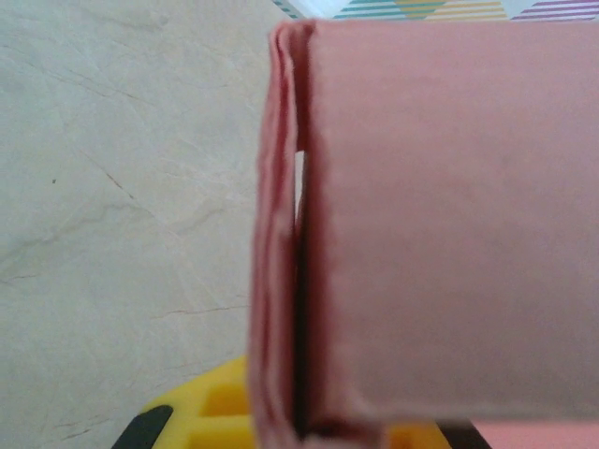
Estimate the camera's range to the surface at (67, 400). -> 0.15 metres
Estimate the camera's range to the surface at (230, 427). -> 0.06 metres
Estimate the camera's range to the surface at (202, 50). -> 0.27 metres
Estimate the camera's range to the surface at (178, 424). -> 0.06 metres
